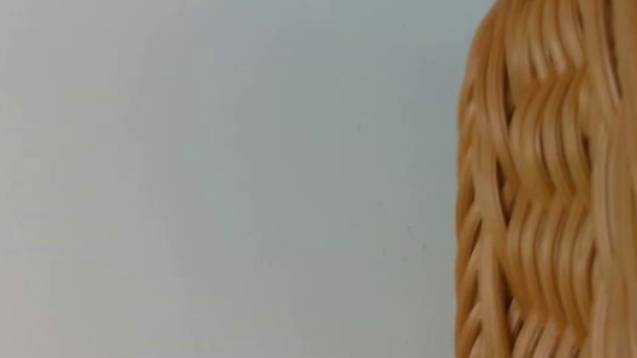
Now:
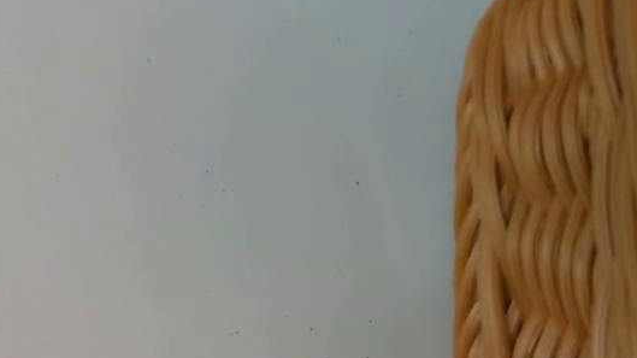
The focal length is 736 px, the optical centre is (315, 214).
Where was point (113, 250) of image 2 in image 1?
[326, 298]
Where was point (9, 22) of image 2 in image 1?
[243, 93]
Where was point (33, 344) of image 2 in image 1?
out of view
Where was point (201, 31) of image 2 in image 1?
[406, 95]
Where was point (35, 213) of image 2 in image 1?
[261, 263]
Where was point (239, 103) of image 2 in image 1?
[440, 160]
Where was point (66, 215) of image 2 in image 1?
[287, 264]
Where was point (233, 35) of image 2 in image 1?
[435, 97]
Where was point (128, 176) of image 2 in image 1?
[339, 230]
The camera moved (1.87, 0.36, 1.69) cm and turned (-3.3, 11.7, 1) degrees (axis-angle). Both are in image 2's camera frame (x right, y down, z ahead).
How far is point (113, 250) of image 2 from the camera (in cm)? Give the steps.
Same point in image 1: (326, 298)
Lens distortion: small
Corrected for the turn = (326, 298) rotated by (3.3, -11.7, -1) degrees = (175, 257)
Parallax in x = 175 - 113 = 62 px
Pixels from centre = 175 - 315 = -140 px
Depth = (focal length * move right - pixels from centre * move ahead) / parallax = (736 * 1.87 - (-140) * 1.69) / 62 = (1376.32 - (-236.6)) / 62 = 1612.92 / 62 = 26.0 cm
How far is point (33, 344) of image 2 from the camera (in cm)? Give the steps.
Same point in image 1: out of view, so can't triangulate
Depth ≈ 24.9 cm
